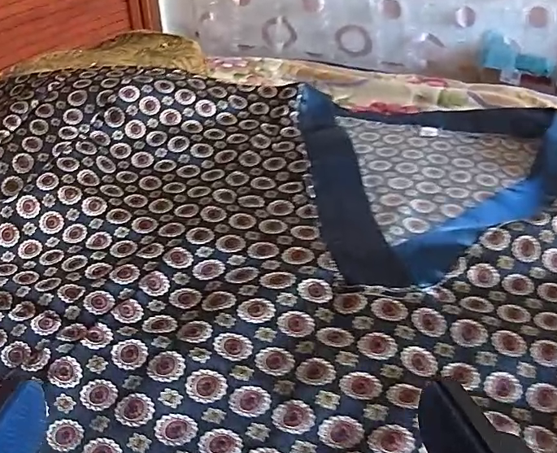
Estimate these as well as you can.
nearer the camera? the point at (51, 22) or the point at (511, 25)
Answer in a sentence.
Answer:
The closer one is the point at (51, 22).
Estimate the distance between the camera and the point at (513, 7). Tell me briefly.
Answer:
Somewhere near 1.70 meters.
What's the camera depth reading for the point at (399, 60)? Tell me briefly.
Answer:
Maybe 1.97 meters.
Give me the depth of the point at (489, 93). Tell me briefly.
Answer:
Roughly 1.20 meters.
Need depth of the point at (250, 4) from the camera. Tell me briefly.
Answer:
Maybe 2.07 meters.
